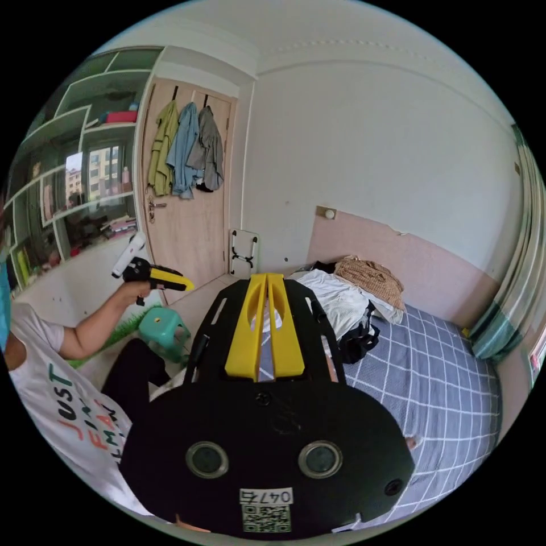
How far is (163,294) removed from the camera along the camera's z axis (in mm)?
1423

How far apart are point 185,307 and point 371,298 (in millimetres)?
1740

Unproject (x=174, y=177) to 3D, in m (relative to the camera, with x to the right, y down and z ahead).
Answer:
(-0.803, -0.791, 0.988)

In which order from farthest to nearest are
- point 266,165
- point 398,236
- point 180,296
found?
point 180,296
point 266,165
point 398,236

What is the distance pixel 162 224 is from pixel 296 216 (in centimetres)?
125.3

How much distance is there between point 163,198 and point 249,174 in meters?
0.91

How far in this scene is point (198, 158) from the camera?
1.07 m

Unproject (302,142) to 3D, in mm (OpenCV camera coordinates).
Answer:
(245, -1174, 1097)

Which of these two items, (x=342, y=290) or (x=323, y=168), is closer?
(x=342, y=290)

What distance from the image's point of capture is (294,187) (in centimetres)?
132.2

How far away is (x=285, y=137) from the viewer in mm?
1143

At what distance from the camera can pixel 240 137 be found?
4.346ft

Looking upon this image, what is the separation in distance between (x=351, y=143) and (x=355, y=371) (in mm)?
1539

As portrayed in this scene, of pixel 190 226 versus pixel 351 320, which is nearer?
pixel 351 320

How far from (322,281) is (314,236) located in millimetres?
625

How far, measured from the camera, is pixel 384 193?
936 millimetres

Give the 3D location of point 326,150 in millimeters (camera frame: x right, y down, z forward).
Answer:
(429, -1038, 1034)

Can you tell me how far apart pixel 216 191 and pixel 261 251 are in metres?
0.87

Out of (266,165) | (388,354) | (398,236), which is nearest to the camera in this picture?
(388,354)

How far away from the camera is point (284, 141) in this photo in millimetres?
1169

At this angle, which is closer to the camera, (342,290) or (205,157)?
(342,290)

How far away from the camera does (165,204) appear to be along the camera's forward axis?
1.14 meters

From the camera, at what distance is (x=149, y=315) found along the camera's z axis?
3.301ft
